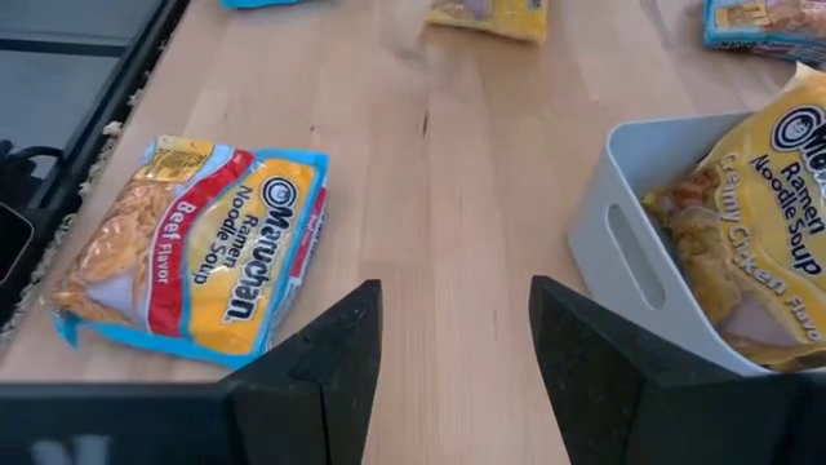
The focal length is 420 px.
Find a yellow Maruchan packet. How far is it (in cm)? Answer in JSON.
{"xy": [514, 18], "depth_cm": 41.2}
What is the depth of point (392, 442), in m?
0.212
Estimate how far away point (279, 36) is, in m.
0.390
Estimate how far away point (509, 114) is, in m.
0.350
